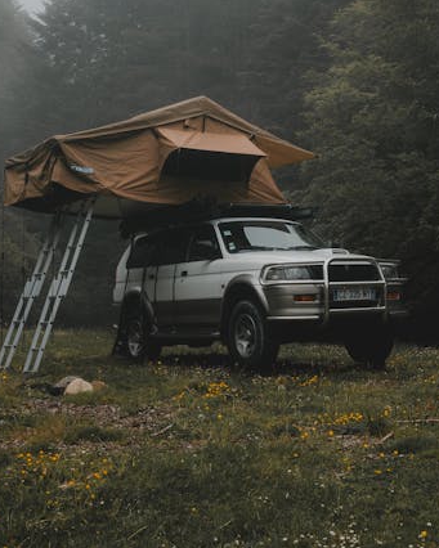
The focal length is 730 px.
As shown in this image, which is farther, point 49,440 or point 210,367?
point 210,367

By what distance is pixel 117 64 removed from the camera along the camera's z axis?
38571 millimetres

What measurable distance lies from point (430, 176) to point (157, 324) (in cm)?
767

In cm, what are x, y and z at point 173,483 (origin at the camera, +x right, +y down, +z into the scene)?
(-29, 137, 530)

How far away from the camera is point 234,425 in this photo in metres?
6.97

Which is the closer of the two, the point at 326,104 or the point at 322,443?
the point at 322,443

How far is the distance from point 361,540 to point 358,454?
1.80 meters

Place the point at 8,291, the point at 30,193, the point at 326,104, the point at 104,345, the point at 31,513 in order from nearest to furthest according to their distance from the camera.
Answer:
the point at 31,513 < the point at 30,193 < the point at 104,345 < the point at 326,104 < the point at 8,291

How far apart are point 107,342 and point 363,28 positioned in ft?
44.1

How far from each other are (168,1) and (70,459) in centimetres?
3622

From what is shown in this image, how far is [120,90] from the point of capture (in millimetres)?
37156

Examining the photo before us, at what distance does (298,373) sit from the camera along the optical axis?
10.4m

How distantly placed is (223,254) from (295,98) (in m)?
21.2

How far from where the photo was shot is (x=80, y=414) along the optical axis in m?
7.99

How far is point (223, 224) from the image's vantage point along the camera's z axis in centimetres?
1161

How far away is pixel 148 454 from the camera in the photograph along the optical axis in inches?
237

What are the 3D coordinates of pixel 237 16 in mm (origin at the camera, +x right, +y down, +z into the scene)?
(867, -13583, 36883)

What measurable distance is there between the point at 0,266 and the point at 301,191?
42.7 ft

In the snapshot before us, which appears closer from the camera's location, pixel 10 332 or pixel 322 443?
pixel 322 443

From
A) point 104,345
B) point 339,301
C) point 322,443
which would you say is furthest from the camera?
point 104,345

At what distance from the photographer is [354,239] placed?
19716mm

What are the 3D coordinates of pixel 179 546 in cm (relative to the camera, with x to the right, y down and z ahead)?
(-19, 142, 427)

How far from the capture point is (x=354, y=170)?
1988 cm
